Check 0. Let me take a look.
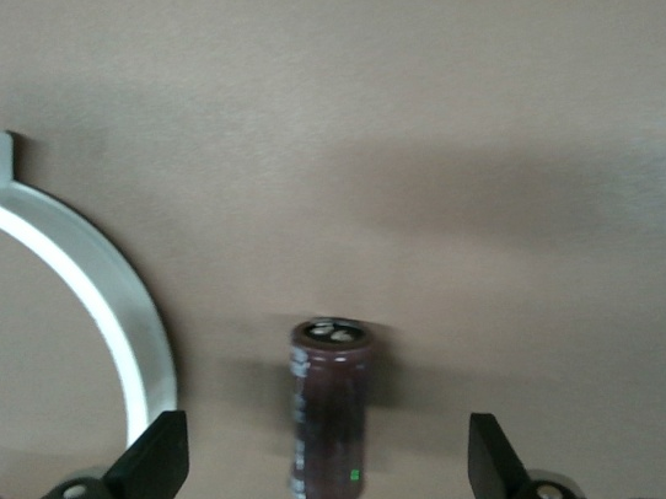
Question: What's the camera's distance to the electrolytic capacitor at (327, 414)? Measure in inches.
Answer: Around 6.3 inches.

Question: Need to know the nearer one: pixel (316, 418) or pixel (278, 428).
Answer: Pixel (316, 418).

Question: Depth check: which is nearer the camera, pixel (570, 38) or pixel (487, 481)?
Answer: Pixel (487, 481).

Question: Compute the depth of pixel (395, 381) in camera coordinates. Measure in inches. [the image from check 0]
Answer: Around 7.1 inches.

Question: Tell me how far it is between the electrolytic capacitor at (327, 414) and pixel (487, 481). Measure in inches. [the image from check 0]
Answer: Around 2.2 inches.

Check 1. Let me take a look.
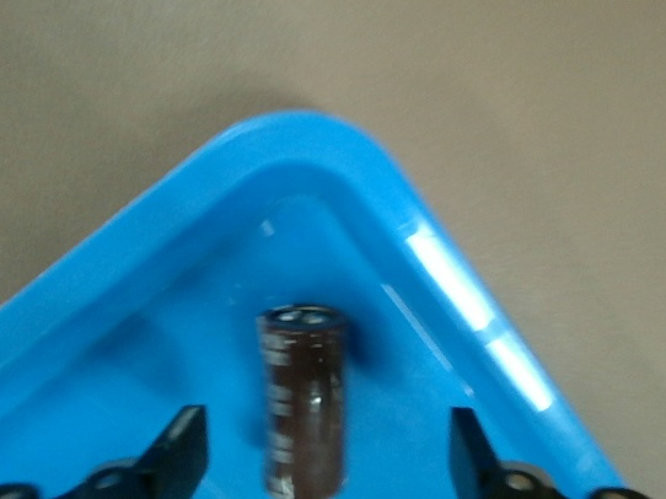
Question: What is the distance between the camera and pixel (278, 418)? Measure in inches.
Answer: Around 5.7 inches.

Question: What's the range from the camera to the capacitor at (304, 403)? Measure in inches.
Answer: Around 5.6 inches.

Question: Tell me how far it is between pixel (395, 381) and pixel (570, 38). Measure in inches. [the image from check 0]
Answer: Around 5.2 inches.

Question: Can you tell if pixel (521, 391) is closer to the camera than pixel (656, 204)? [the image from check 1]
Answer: Yep.

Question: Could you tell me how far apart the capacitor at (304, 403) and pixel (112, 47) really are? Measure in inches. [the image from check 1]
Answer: Around 4.9 inches.

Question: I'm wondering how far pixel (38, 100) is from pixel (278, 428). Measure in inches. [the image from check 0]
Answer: Around 6.1 inches.

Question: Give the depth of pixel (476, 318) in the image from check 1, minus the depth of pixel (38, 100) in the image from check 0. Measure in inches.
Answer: -1.6 inches.

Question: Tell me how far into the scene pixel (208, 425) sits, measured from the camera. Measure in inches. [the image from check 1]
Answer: Around 6.7 inches.

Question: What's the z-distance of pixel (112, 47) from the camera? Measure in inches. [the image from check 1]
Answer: Around 6.0 inches.

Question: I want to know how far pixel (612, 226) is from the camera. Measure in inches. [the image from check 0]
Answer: Around 6.1 inches.

